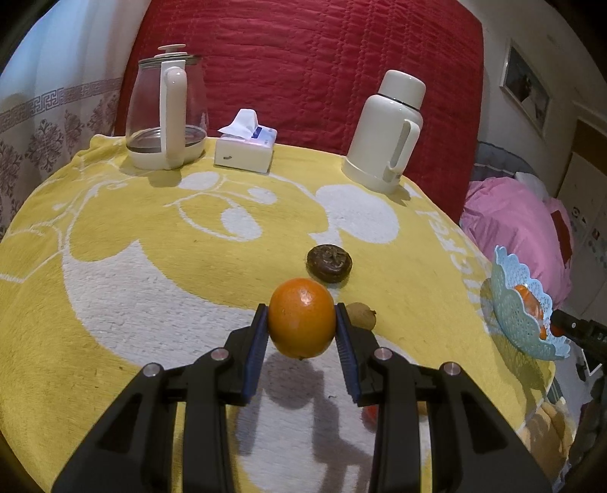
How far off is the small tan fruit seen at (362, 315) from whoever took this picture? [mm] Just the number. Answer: 168
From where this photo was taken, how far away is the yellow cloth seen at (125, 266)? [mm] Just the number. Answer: 167
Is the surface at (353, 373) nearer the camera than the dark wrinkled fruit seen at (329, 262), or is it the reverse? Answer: surface at (353, 373)
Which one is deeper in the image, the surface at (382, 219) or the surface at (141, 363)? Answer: surface at (382, 219)
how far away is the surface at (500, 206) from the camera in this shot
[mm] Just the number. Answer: 1003
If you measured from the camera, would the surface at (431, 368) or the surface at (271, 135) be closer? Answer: surface at (431, 368)
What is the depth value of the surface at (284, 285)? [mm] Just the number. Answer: 115
